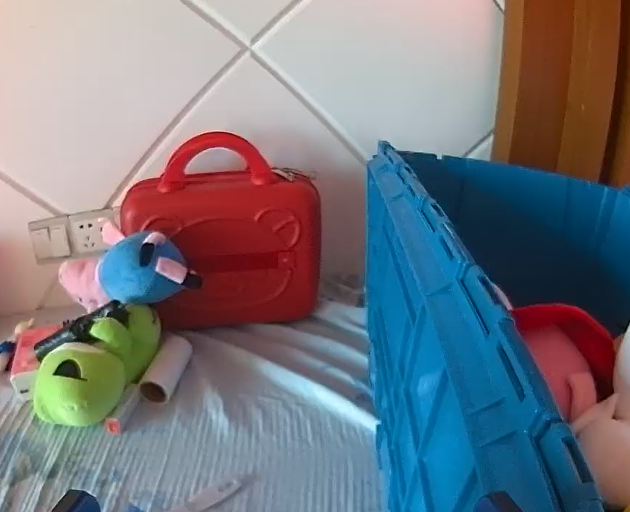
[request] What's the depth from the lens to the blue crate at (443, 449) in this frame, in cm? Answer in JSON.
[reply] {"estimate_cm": 18.8}
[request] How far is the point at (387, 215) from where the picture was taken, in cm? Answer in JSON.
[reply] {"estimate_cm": 38.6}
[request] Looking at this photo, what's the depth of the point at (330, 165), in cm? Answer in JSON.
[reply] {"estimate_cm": 77.4}
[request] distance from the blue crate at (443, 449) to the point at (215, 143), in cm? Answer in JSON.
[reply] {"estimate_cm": 53.4}
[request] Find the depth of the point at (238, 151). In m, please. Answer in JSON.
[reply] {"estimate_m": 0.618}
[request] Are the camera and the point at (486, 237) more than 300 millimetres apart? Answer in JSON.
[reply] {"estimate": true}
